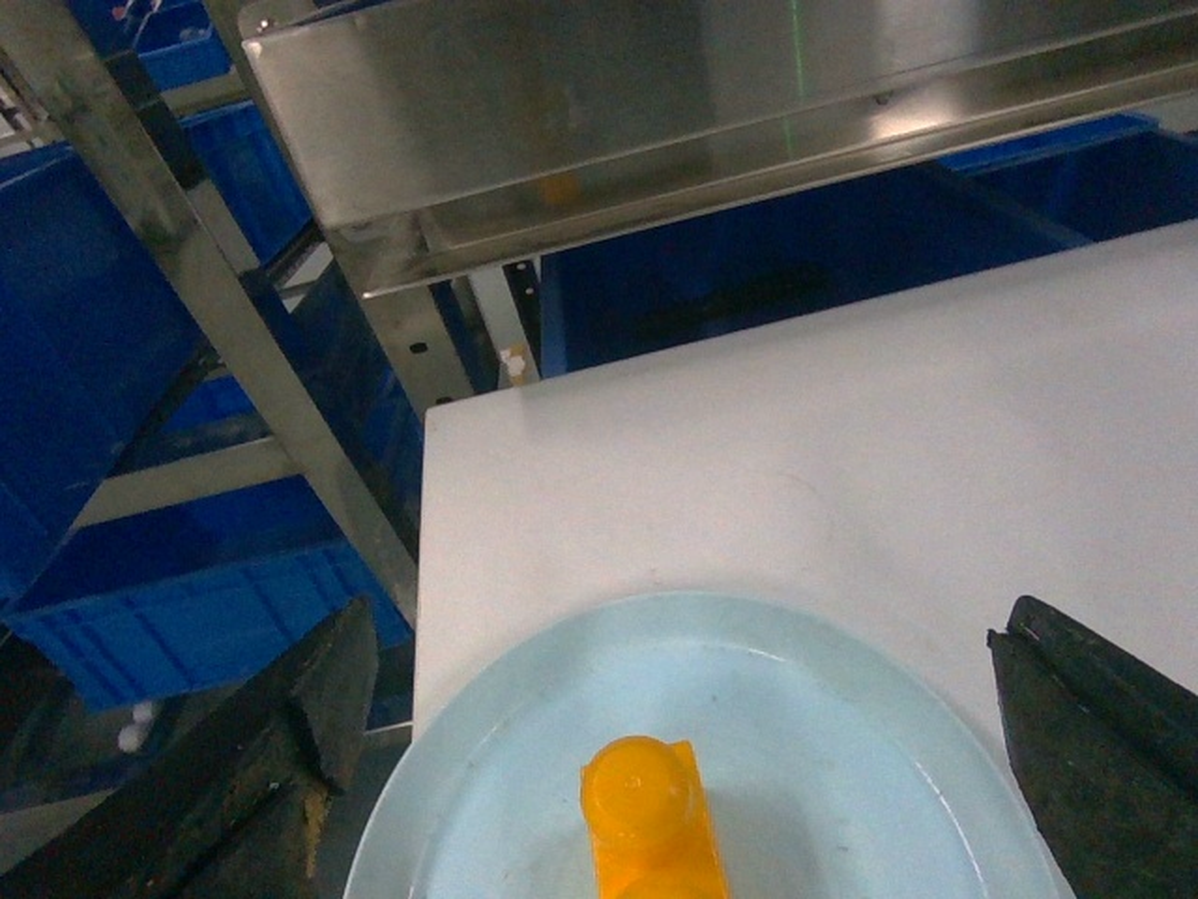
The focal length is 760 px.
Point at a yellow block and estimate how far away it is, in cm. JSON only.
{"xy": [654, 825], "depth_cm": 16.6}
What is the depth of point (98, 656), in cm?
84.3
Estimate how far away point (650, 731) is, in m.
0.241
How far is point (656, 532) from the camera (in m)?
0.304
